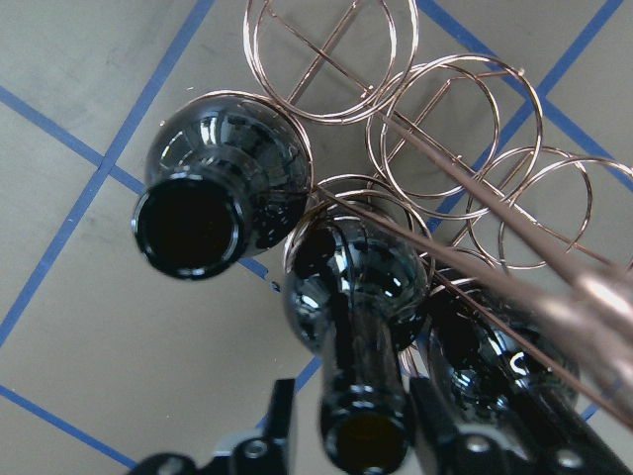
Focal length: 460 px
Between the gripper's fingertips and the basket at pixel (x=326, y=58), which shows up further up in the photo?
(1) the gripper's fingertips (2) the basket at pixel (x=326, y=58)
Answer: (2) the basket at pixel (x=326, y=58)
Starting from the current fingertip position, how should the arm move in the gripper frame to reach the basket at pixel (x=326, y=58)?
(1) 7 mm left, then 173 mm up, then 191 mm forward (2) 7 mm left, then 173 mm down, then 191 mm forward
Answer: (1) 7 mm left, then 173 mm up, then 191 mm forward
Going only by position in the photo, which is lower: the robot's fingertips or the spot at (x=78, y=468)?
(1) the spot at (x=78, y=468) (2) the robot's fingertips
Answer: (1) the spot at (x=78, y=468)
